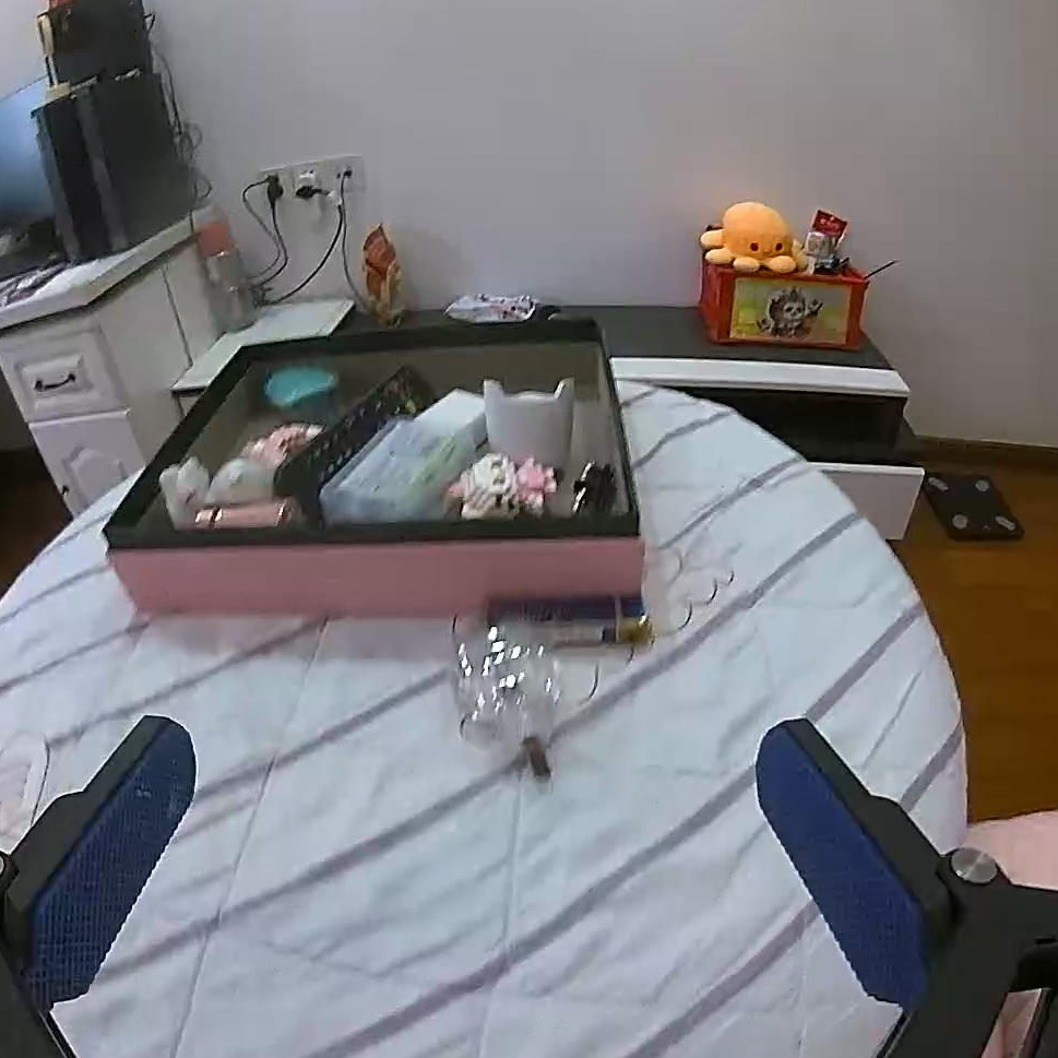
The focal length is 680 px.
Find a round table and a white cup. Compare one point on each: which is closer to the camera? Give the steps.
Round table: pixel (439, 879), depth ≈ 23.0 cm
White cup: pixel (531, 418), depth ≈ 39.2 cm
Comparison: 23.0 < 39.2
Answer: round table
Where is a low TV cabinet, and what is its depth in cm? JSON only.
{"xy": [767, 365], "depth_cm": 117.7}
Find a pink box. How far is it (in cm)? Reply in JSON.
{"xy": [373, 574], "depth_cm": 32.4}
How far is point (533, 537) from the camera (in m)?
0.304
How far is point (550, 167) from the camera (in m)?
1.278
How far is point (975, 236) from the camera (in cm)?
115.5
